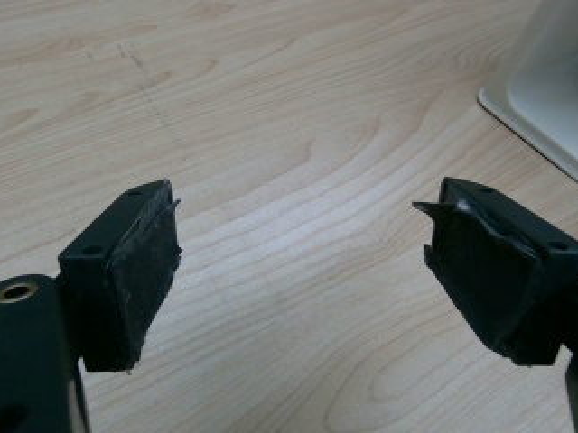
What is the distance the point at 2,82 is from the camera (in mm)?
238

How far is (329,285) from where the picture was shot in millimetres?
181

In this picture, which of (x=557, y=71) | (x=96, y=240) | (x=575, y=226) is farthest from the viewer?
(x=557, y=71)

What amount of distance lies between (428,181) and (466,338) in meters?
0.090

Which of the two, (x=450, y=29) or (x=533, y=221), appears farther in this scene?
(x=450, y=29)

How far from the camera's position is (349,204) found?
210mm

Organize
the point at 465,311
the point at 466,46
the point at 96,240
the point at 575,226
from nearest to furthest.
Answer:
the point at 96,240, the point at 465,311, the point at 575,226, the point at 466,46

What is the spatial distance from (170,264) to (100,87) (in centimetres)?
19.0

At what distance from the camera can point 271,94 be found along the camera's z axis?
0.256 metres

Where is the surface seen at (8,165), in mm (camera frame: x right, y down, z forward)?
(-148, -27, 202)

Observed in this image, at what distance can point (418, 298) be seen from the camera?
18.2cm

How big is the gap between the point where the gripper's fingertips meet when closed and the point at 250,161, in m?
0.118

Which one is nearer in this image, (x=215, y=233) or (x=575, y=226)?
(x=215, y=233)

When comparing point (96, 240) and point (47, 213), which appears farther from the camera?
point (47, 213)

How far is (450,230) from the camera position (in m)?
0.102

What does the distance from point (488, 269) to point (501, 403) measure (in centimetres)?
10.4

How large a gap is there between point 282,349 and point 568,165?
20.7 cm

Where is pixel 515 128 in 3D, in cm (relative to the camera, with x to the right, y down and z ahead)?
(14.6, -5.7, 25.5)

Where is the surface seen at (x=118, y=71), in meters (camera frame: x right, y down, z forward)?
(-0.112, -0.096, 0.254)

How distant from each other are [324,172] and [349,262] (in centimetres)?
5.8

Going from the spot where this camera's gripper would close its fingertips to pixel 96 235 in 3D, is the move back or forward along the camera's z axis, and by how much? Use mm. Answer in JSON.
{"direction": "back", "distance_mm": 30}

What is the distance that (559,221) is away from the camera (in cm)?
21.8

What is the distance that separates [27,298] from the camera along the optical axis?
0.067m

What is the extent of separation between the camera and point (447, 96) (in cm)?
27.3

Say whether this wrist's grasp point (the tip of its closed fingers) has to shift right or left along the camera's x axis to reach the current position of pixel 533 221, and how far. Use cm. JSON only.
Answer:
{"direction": "right", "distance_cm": 5.0}

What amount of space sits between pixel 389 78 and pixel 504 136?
8.6 centimetres

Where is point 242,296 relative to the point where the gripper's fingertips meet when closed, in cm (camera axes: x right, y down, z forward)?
(-2.3, 4.0, 6.6)
